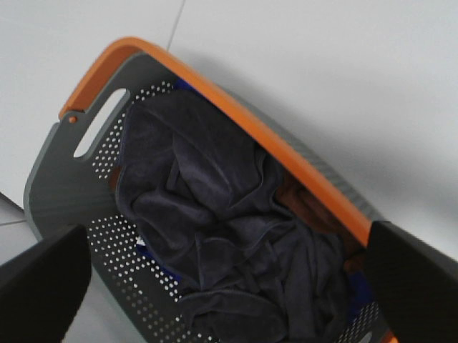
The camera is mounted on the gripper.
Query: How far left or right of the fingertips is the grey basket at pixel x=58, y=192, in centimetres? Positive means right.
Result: -20.4
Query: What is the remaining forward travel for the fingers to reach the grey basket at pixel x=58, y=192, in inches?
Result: 11.6
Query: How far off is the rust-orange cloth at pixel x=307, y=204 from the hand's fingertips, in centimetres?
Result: 24.5
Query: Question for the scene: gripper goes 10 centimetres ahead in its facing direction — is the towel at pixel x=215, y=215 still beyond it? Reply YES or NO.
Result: YES.
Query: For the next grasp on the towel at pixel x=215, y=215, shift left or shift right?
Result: left
